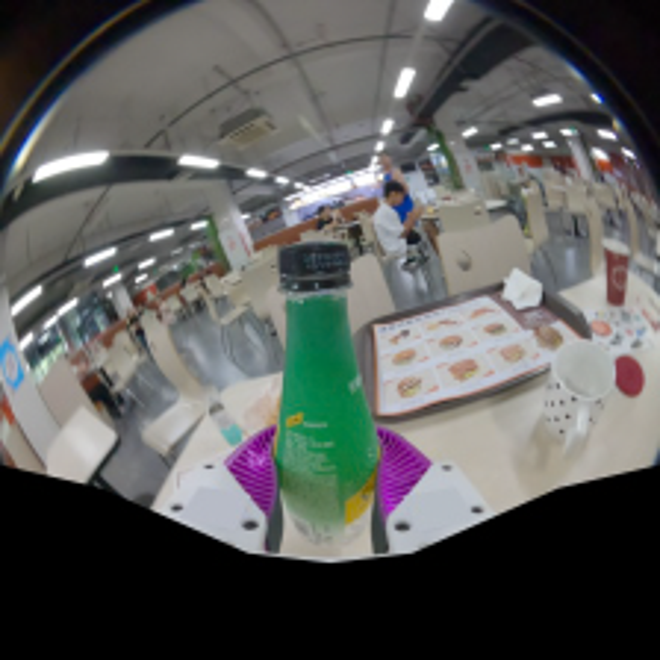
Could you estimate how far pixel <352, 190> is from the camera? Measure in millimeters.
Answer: 6385 millimeters
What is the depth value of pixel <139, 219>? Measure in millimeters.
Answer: 4623 millimeters
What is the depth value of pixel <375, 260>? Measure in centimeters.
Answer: 67.7 centimeters
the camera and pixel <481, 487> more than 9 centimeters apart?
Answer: yes
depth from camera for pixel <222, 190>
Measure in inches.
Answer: 227.0 inches
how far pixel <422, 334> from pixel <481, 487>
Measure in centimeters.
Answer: 31.3 centimeters
